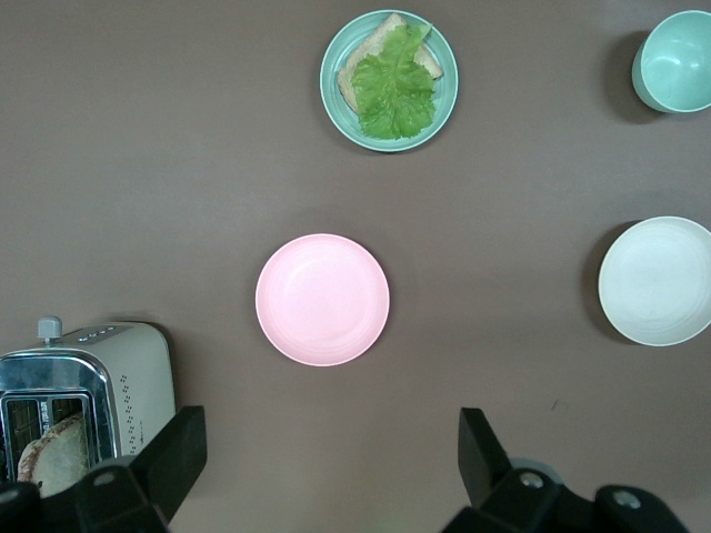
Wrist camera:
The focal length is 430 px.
Question: Tell me how far into the scene the pale pink round matte plate sits, measured from the camera. (Unit: inches) Format: JSON
Answer: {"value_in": 25.8}

Question: Which sits further from the lens, pixel 103,351 or pixel 506,18? Format: JSON
Answer: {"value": "pixel 506,18"}

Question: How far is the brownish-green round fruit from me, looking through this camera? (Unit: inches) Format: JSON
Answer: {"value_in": null}

